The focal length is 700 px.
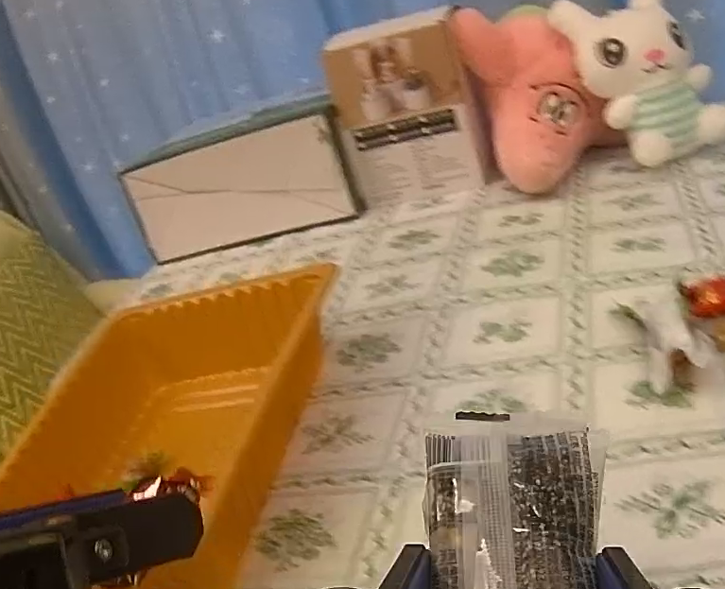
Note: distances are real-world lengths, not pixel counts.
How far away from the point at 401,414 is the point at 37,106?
54.90 inches

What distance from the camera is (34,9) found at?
1.308 m

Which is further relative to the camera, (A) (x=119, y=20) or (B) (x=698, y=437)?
(A) (x=119, y=20)

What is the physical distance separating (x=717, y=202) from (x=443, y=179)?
11.52 inches

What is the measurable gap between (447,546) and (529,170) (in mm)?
554

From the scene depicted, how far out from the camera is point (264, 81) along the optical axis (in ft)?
3.722

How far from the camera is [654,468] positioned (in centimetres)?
32.5

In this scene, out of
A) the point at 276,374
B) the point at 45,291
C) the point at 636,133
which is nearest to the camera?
the point at 276,374

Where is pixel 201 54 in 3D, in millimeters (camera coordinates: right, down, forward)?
(-292, -419, 1172)

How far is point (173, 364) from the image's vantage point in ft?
1.886

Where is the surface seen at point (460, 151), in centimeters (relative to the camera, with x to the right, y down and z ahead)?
(9.7, -14.8, 72.0)

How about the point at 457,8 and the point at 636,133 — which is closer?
the point at 636,133

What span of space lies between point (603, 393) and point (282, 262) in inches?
16.26

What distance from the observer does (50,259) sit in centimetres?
144.9

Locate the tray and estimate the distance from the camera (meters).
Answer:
[214, 345], 0.557 meters

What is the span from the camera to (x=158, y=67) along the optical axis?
124.2 cm

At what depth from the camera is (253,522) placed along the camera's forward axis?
15.43 inches

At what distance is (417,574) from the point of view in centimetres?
11.6
